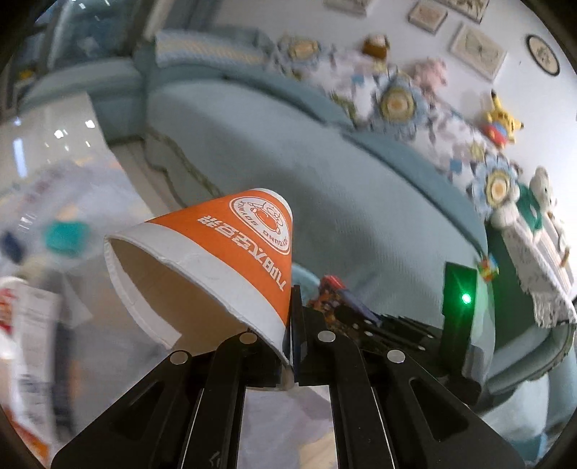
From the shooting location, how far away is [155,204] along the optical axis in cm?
74.1

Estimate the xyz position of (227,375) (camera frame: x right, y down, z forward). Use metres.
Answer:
(-0.019, 0.043, 0.058)

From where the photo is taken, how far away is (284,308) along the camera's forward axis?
92mm

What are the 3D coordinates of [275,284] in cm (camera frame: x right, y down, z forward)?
(-0.6, 1.9, 9.3)

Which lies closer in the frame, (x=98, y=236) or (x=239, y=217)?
(x=239, y=217)

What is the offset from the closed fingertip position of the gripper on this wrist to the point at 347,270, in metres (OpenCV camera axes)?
(0.127, 0.032, 0.337)

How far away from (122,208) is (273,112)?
58.7 centimetres

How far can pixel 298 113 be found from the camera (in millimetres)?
705

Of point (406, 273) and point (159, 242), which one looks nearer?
point (159, 242)

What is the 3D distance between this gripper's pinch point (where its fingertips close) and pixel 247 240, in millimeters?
52

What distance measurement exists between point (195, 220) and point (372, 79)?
1034mm

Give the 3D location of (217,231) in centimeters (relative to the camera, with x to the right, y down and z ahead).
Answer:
(-2.9, -0.3, 8.8)

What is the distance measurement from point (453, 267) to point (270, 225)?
0.405ft

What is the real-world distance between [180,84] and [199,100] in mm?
248

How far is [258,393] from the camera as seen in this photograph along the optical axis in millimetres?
156

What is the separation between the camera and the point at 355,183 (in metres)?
0.486

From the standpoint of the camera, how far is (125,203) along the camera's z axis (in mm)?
227

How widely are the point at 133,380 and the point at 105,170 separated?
0.300 metres

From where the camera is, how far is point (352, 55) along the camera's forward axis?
2.443 ft

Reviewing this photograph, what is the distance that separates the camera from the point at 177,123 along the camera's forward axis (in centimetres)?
61.9

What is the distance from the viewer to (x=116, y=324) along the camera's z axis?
141mm

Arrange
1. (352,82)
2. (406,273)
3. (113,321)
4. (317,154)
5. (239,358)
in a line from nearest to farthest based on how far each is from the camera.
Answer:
(239,358), (113,321), (406,273), (317,154), (352,82)

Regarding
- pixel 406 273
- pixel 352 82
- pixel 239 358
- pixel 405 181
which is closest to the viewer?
pixel 239 358

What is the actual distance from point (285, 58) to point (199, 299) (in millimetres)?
1209

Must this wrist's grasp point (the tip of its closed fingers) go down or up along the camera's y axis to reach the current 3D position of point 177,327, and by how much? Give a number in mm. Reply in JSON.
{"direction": "down", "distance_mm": 21}

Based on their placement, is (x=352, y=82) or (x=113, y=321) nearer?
(x=113, y=321)

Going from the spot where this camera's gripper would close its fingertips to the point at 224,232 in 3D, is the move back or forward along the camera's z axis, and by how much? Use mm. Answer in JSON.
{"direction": "back", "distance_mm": 41}
